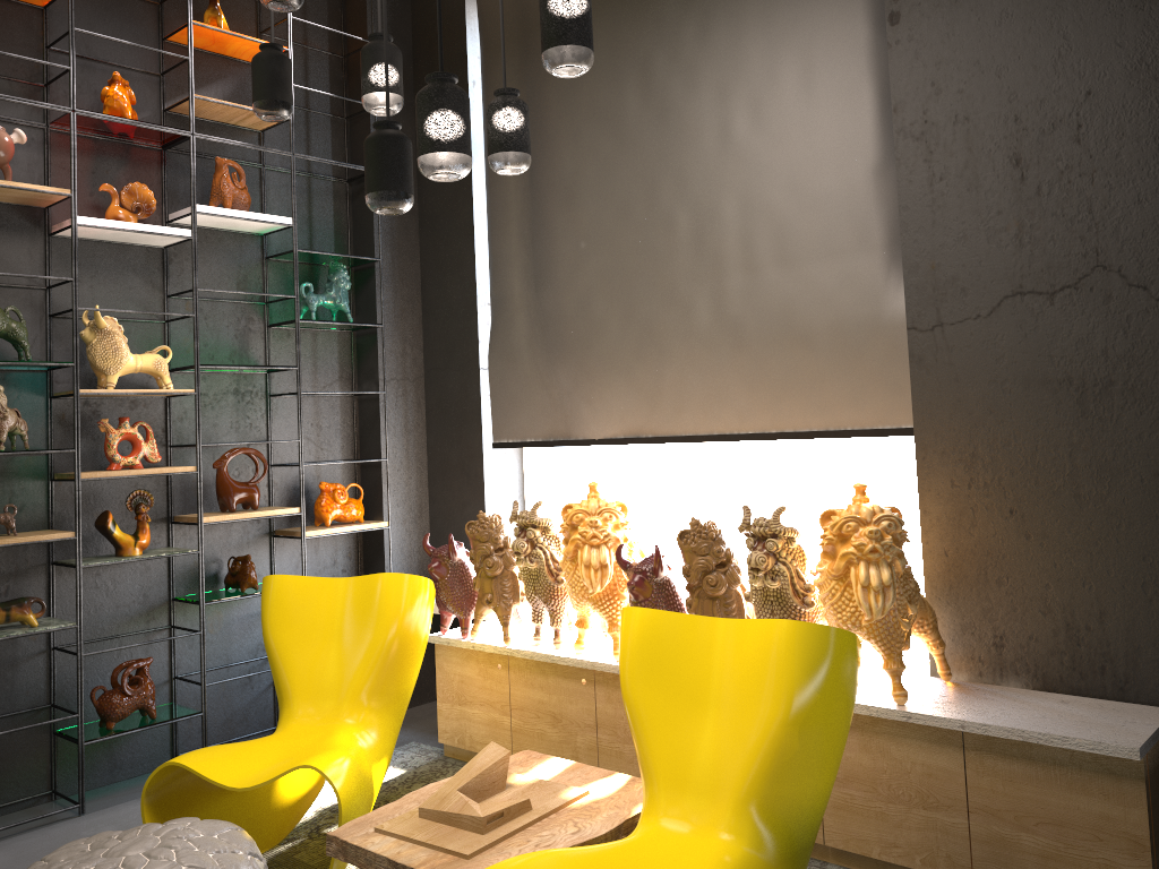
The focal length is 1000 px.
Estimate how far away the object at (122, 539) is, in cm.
414.2
